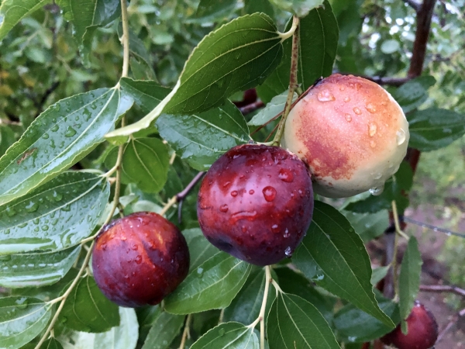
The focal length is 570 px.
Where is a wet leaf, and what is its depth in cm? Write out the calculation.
Position in the image: (220, 69)
Endpoints: (107, 137), (276, 29)
Size in the image = √((276 - 107)² + (137 - 29)²) = 201 px
Physical size ≈ 5.1 cm
Distance = focal length · physical size / size in the image = 570 · 5.1 / 201 = 14.5 cm
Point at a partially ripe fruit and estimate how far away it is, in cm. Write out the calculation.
Position in the image: (347, 136)
Endpoints: (308, 92), (389, 176)
Size in the image = √((389 - 308)² + (176 - 92)²) = 117 px
Physical size ≈ 3.1 cm
Distance = focal length · physical size / size in the image = 570 · 3.1 / 117 = 15.1 cm
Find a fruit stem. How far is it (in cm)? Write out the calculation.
Position in the image: (291, 82)
Endpoints: (277, 144), (297, 17)
Size in the image = √((297 - 277)² + (144 - 17)²) = 129 px
Physical size ≈ 3.5 cm
Distance = focal length · physical size / size in the image = 570 · 3.5 / 129 = 15.5 cm
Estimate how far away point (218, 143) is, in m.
0.177
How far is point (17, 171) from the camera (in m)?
0.160
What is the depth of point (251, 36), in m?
0.147
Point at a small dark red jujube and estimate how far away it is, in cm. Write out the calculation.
Position in the image: (256, 203)
Endpoints: (246, 260), (265, 146)
Size in the image = √((265 - 246)² + (260 - 146)²) = 116 px
Physical size ≈ 3.0 cm
Distance = focal length · physical size / size in the image = 570 · 3.0 / 116 = 14.7 cm
